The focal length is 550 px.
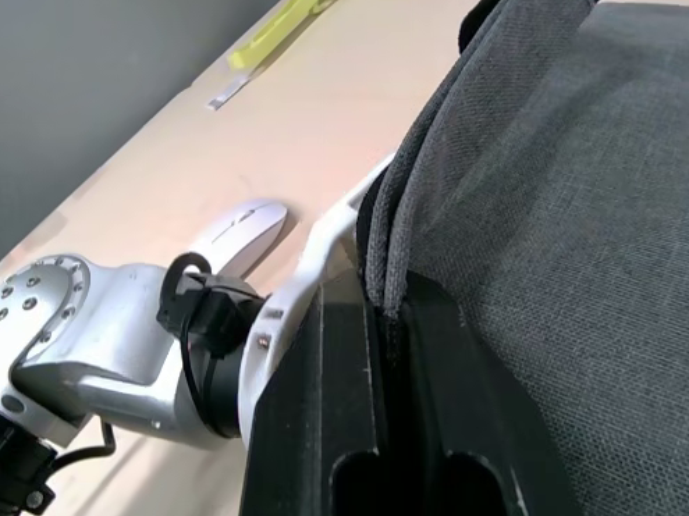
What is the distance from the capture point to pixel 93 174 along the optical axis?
706 millimetres

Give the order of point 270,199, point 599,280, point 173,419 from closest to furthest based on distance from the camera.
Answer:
point 599,280 → point 173,419 → point 270,199

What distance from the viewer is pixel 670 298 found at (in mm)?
98

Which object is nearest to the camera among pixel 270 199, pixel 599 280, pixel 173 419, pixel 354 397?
pixel 354 397

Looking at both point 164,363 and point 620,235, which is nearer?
point 620,235

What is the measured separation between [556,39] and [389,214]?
0.163ft

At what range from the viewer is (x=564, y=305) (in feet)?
0.326

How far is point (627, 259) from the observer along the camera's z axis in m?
0.104

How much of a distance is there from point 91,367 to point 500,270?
14.9cm

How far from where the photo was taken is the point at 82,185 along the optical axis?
0.667 m

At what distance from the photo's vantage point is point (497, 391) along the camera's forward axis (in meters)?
0.065

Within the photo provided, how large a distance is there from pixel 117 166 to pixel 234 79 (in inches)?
6.97

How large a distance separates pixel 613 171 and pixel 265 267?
0.257m

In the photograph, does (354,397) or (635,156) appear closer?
(354,397)

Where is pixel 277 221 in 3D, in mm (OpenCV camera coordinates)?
(-45, -24, 366)

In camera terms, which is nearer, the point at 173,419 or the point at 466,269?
the point at 466,269

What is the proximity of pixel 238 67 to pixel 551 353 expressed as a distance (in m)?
0.582

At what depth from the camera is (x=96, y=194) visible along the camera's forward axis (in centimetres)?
62.2

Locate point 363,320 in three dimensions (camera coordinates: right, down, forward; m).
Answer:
(0.003, 0.008, 0.074)

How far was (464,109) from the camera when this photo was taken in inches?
3.68

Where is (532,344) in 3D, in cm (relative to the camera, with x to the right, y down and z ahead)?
(3.2, 1.5, 9.6)

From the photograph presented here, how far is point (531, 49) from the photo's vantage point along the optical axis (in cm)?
9.8

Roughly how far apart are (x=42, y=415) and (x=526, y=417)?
206 mm
